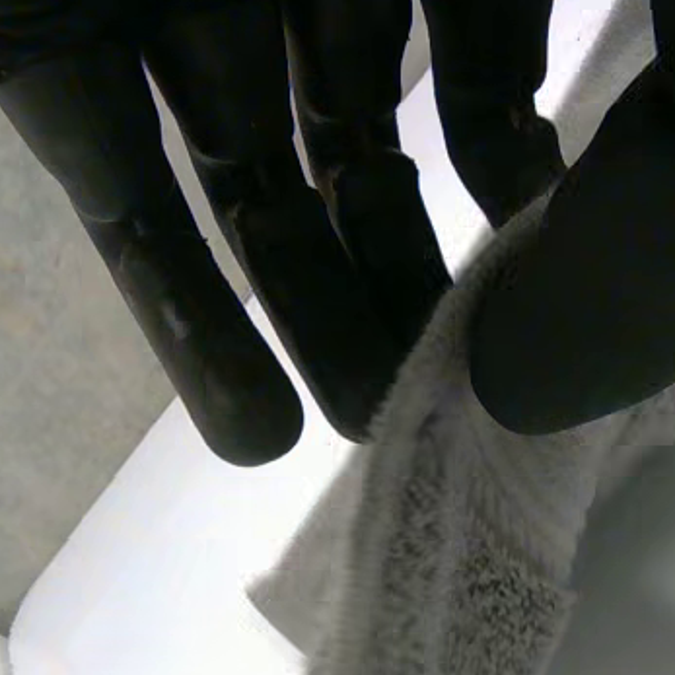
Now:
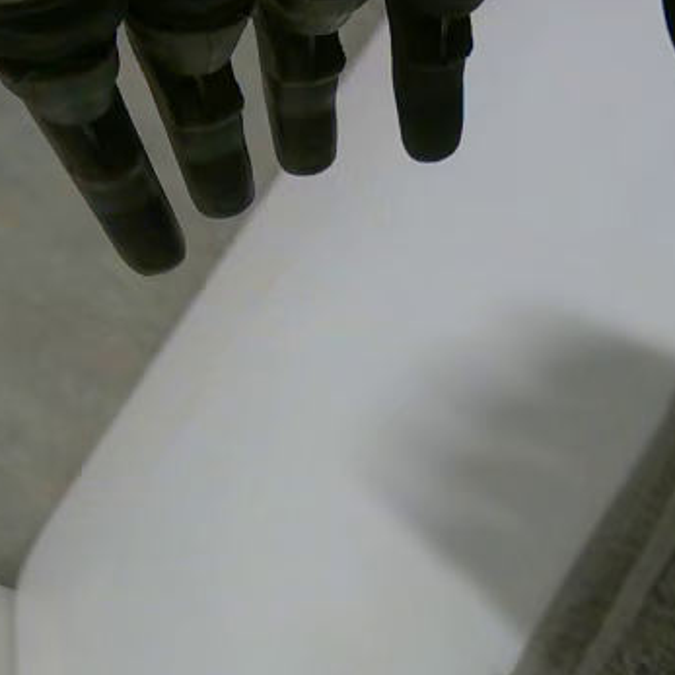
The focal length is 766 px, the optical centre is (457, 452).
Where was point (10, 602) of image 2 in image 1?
[4, 645]
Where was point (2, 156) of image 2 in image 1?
[30, 276]
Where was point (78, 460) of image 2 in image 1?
[69, 524]
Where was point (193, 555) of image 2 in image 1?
[183, 601]
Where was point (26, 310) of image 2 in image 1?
[37, 398]
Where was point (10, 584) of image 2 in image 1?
[4, 632]
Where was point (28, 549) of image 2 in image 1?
[19, 601]
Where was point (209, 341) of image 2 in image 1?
[192, 429]
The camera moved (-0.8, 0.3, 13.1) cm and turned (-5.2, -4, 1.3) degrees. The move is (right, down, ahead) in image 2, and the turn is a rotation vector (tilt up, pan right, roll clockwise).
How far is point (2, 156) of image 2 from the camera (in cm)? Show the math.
In image 1: (30, 276)
Lens distortion: small
Corrected for the turn = (30, 276) rotated by (5.2, 4, -1.3) degrees = (84, 218)
Parallax in x = 84 - 2 = 82 px
Pixels from centre = 84 - 457 = -373 px
Depth = (focal length * move right - pixels from centre * move ahead) / parallax = (766 * (-0.8) - (-373) * 13.1) / 82 = (-612.8 - (-4886.3)) / 82 = 4273.5 / 82 = 52.1 cm
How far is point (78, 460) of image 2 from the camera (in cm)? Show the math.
In image 1: (69, 524)
Lens distortion: small
Corrected for the turn = (69, 524) rotated by (5.2, 4, -1.3) degrees = (137, 461)
Parallax in x = 137 - 78 = 59 px
Pixels from centre = 137 - 457 = -320 px
Depth = (focal length * move right - pixels from centre * move ahead) / parallax = (766 * (-0.8) - (-320) * 13.1) / 59 = (-612.8 - (-4192)) / 59 = 3579.2 / 59 = 60.7 cm
